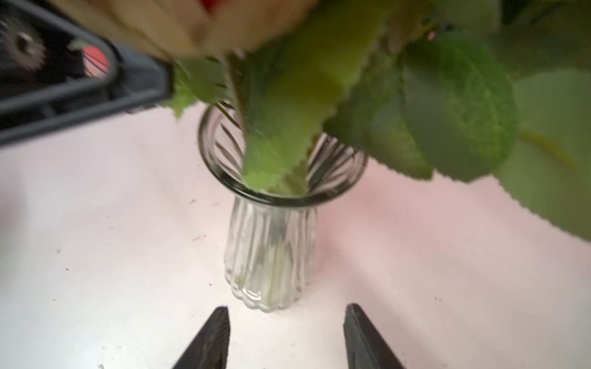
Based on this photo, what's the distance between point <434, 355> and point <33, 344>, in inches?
Just about 16.6 inches.
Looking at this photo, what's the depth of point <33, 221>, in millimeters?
Its depth is about 329 millimeters.
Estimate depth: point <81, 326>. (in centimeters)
Estimated at 26.8 centimeters.
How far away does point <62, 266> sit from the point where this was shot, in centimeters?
Estimated at 30.0 centimeters.
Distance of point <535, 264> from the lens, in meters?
That's 0.353 meters.
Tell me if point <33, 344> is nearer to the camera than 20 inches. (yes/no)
yes
